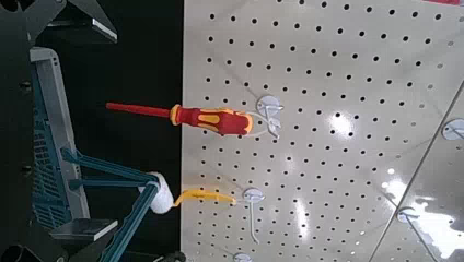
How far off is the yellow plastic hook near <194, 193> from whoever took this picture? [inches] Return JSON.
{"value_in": 16.6}
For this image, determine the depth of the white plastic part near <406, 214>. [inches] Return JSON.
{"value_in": 16.8}
